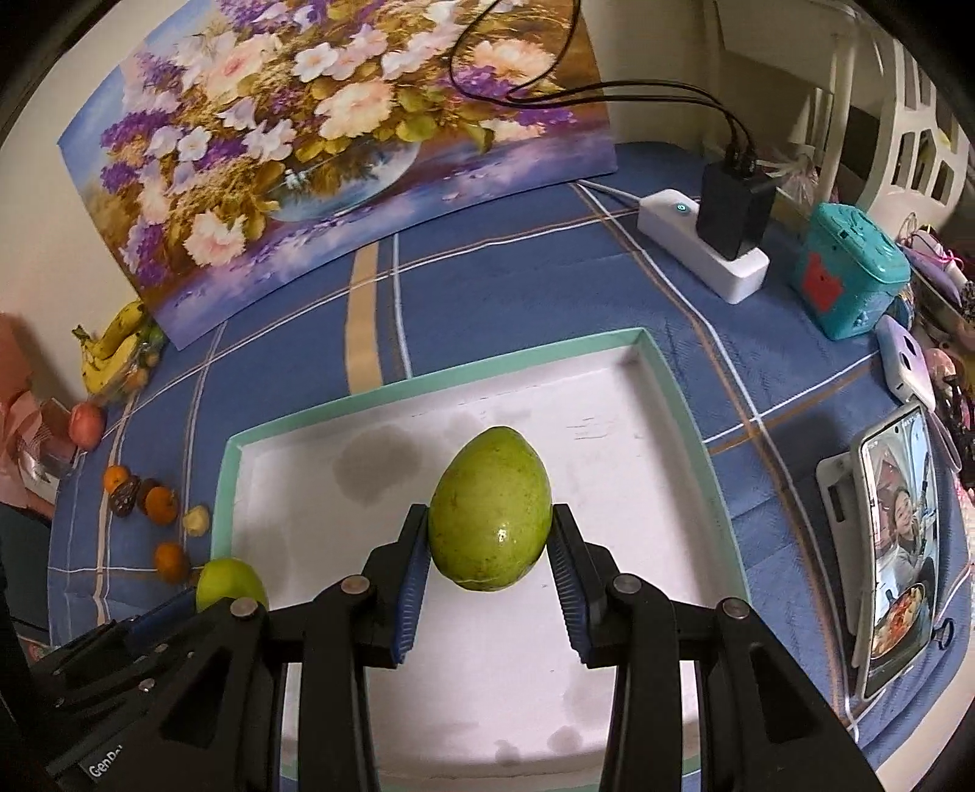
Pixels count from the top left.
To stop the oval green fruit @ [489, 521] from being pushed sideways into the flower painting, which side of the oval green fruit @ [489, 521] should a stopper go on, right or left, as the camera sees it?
left

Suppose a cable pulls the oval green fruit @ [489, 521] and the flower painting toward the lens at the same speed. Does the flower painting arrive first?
no

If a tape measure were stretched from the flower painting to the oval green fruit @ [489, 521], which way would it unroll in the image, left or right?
right

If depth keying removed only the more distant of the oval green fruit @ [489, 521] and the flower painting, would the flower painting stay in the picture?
no

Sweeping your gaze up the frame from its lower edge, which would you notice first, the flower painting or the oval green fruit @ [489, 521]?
the oval green fruit

